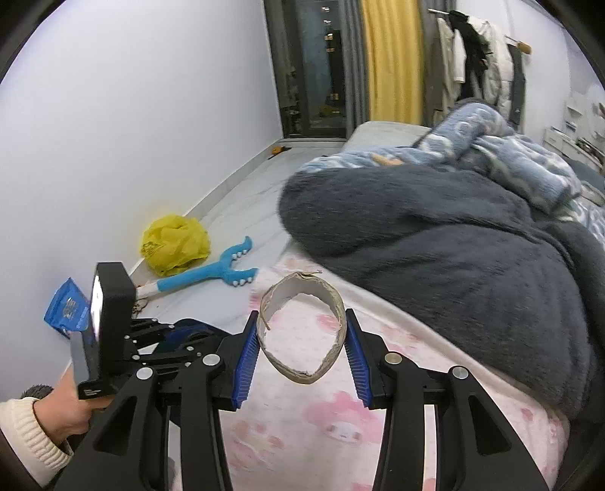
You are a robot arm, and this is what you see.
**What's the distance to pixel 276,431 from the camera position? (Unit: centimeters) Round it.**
16cm

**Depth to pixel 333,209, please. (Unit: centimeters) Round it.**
26cm

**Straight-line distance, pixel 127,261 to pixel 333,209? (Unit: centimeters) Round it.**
105cm

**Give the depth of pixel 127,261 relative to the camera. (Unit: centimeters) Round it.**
86cm

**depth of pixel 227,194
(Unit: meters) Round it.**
1.53m

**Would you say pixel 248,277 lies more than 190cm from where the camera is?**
nope

